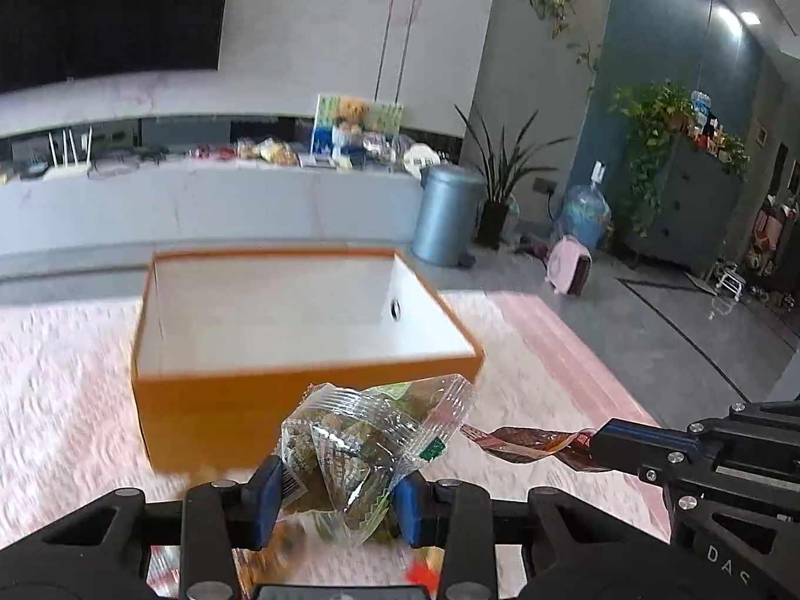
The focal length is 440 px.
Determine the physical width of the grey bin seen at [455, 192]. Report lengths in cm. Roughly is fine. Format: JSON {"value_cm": 23}
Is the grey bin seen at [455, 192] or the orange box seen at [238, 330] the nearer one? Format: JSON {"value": "orange box"}
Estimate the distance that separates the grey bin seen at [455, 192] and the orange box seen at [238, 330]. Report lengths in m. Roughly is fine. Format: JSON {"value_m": 1.31}
